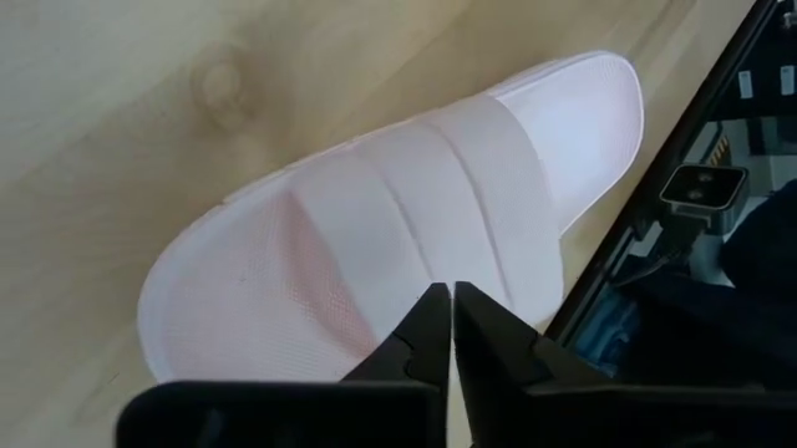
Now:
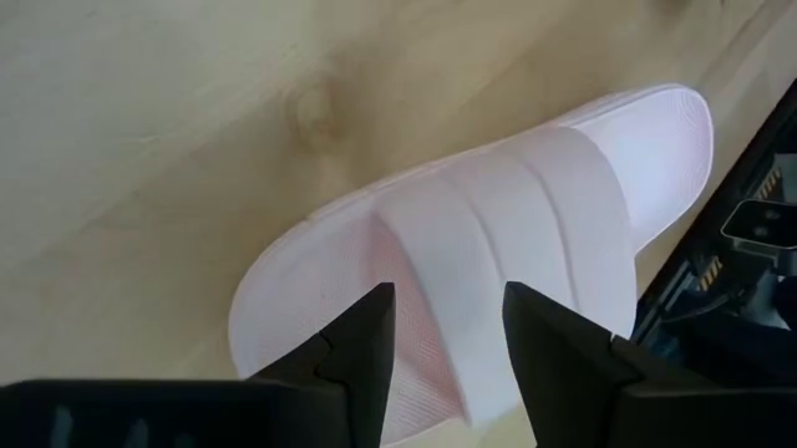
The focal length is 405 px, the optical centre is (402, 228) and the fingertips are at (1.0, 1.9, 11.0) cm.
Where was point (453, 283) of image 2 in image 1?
[372, 265]
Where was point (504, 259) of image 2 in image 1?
[424, 238]
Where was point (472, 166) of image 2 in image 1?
[389, 141]
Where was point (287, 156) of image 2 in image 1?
[196, 136]
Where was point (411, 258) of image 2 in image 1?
[326, 240]
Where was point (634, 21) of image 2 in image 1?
out of view
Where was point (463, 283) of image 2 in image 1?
[383, 265]
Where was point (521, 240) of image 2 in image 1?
[441, 219]
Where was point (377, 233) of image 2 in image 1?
[295, 213]
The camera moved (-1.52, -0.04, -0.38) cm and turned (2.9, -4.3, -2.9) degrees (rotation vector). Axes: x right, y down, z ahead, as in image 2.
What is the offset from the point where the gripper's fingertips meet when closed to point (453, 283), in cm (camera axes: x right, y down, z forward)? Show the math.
Same point in image 1: (372, 265)
Lens distortion: small
Without the rotation = (372, 265) rotated by (-2.9, 4.3, 2.9) degrees = (400, 285)
Parallax in x = 400 - 453 = -53 px
Pixels from centre = 400 - 402 = -2 px
Depth = (focal length * move right - pixels from centre * move ahead) / parallax = (405 * (-1.52) - (-2) * (-0.38)) / (-53) = (-615.6 - 0.76) / (-53) = -616.36 / (-53) = 11.6 cm
Right of the camera = (x - centre x) * depth / focal length = (453 - 402) * 11.6 / 405 = 1.5 cm
Down from the camera = (y - centre y) * depth / focal length = (283 - 228) * 11.6 / 405 = 1.6 cm
From the fingertips = (right, down, depth) - fingertips = (1.5, 1.6, 11.6) - (1.0, 1.9, 11.0) = (0.5, -0.3, 0.6) cm
Between the fingers? maybe
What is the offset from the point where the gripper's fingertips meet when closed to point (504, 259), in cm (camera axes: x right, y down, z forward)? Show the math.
Same point in image 1: (424, 238)
Lens distortion: small
Without the rotation = (424, 238) rotated by (-2.9, 4.3, 2.9) degrees = (454, 261)
Parallax in x = 454 - 504 = -50 px
Pixels from centre = 454 - 402 = 52 px
Depth = (focal length * move right - pixels from centre * move ahead) / parallax = (405 * (-1.52) - 52 * (-0.38)) / (-50) = (-615.6 - (-19.76)) / (-50) = -595.84 / (-50) = 11.9 cm
Right of the camera = (x - centre x) * depth / focal length = (504 - 402) * 11.9 / 405 = 3.0 cm
Down from the camera = (y - centre y) * depth / focal length = (259 - 228) * 11.9 / 405 = 0.9 cm
From the fingertips = (right, down, depth) - fingertips = (3.0, 0.9, 11.9) - (1.0, 1.9, 11.0) = (2.0, -1.0, 0.9) cm
Between the fingers? maybe
